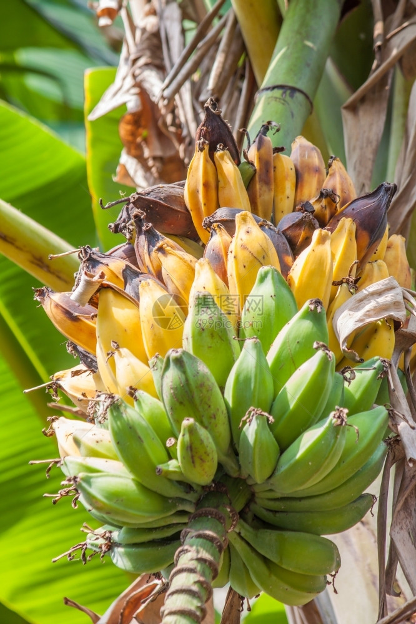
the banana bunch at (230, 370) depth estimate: 965 millimeters
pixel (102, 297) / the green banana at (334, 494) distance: 340 millimeters
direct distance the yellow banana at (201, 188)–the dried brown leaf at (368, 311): 298 millimeters
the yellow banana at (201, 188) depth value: 1156 millimeters
